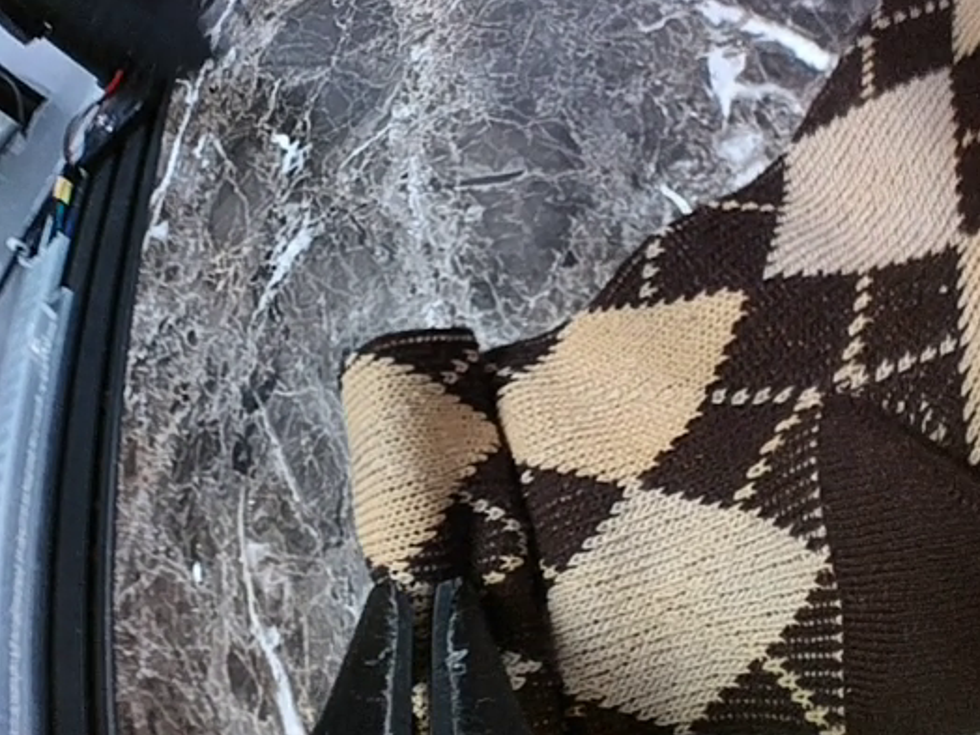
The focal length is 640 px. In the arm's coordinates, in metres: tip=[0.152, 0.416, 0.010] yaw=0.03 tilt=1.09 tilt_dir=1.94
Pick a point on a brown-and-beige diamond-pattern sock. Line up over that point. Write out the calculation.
Brown-and-beige diamond-pattern sock: pixel (734, 502)
Spot straight below the gripper: (456, 616)
Offset right in the image ≈ 0.049 m
Offset up in the image ≈ 0.012 m
Image right, in the arm's axes = (cos(yaw), sin(yaw)) = (cos(0.03), sin(0.03)) = (1.000, 0.030)
Image up, in the arm's axes = (-sin(yaw), cos(yaw)) = (-0.030, 1.000)
Move = offset right * image right + offset up * image up = 0.049 * (1.000, 0.030) + 0.012 * (-0.030, 1.000) = (0.049, 0.013) m
New position = tip + move = (0.152, 0.416) + (0.049, 0.013) = (0.201, 0.429) m
Length of the move = sqrt(0.049^2 + 0.013^2) = 0.051 m
Lined up before the move (within 0.02 m)? 0.051 >= 0.02, so no
